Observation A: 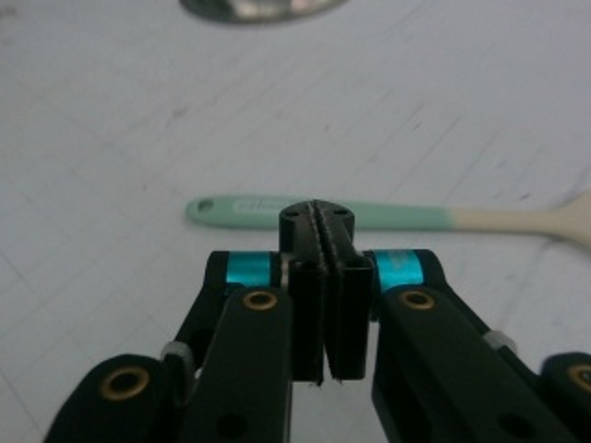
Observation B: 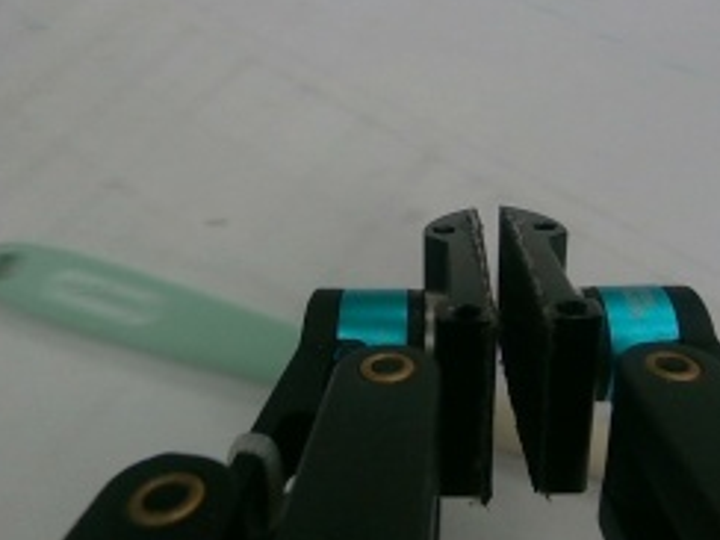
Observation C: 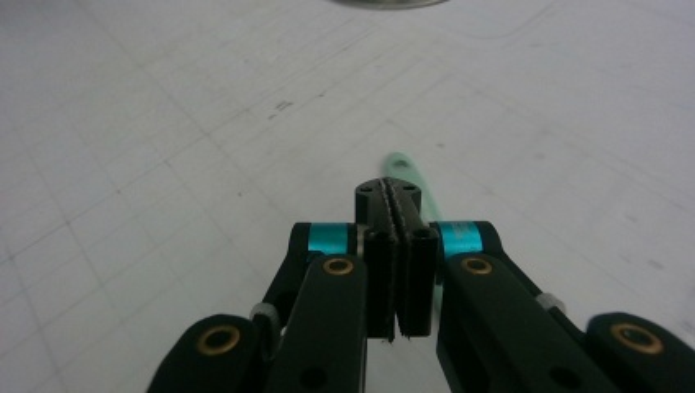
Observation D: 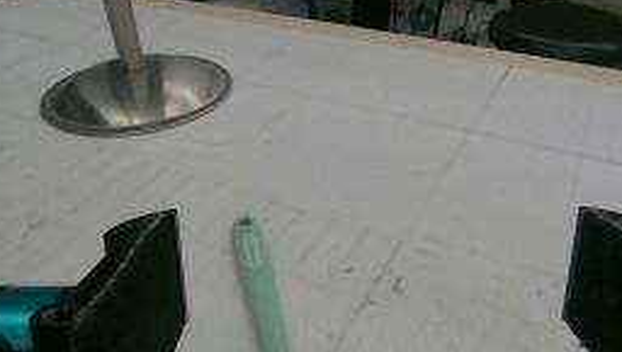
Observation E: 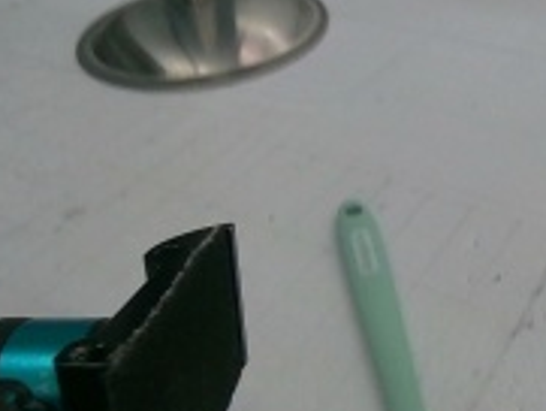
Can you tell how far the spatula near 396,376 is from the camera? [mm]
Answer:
194
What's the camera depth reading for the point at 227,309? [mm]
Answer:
101
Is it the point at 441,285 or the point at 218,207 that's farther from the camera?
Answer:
point at 218,207
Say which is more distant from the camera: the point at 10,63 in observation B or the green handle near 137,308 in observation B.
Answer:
point at 10,63 in observation B
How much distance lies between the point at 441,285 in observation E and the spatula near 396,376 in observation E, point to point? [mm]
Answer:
42
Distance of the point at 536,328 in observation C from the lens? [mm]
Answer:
53
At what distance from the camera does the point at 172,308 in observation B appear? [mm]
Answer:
136
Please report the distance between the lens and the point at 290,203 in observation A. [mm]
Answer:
173
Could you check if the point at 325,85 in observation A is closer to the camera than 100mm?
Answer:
Nope.
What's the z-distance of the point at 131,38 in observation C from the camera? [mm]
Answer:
229
